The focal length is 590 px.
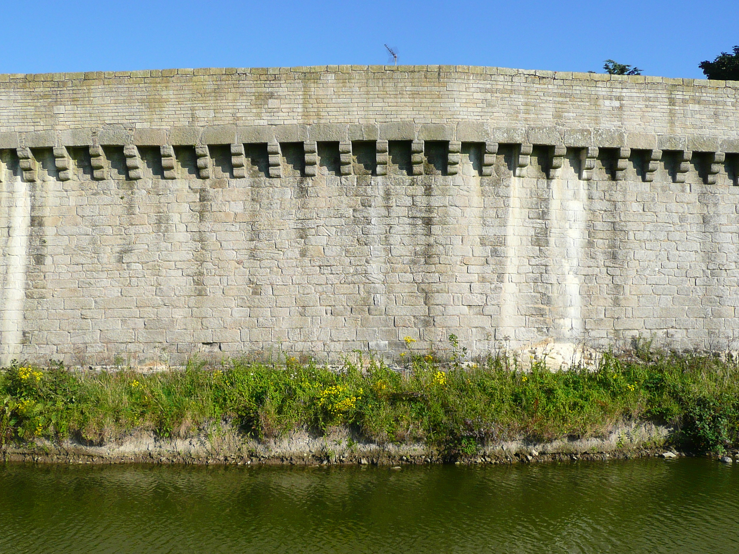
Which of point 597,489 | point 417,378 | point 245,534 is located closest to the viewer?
point 245,534

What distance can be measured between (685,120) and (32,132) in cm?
1044

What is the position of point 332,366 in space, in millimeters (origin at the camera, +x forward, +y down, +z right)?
(9104, 1368, -574)

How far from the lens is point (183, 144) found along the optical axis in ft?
29.9

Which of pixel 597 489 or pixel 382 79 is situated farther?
pixel 382 79

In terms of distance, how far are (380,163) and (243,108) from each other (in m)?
2.32

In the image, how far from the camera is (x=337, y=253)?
9.29m

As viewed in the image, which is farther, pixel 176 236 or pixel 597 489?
pixel 176 236

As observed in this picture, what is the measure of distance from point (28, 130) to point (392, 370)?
6883 millimetres

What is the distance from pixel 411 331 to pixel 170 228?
4.11m

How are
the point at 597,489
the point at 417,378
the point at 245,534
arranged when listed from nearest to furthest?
the point at 245,534 < the point at 597,489 < the point at 417,378

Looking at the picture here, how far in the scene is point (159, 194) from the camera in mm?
9364

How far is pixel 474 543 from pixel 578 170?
625 cm

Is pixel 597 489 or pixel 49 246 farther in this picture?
pixel 49 246

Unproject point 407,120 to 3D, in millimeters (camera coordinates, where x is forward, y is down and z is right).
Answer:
(9304, -2450, 593)

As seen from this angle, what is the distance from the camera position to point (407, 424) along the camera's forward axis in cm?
805

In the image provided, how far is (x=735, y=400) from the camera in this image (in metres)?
8.61

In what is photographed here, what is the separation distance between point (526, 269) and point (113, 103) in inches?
277

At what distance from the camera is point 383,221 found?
30.6ft

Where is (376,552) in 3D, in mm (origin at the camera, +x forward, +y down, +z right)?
(5805, 2686, 68)

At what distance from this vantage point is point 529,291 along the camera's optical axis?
9.46 metres

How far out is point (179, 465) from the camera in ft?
26.3

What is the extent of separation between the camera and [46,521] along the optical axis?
6.35 metres
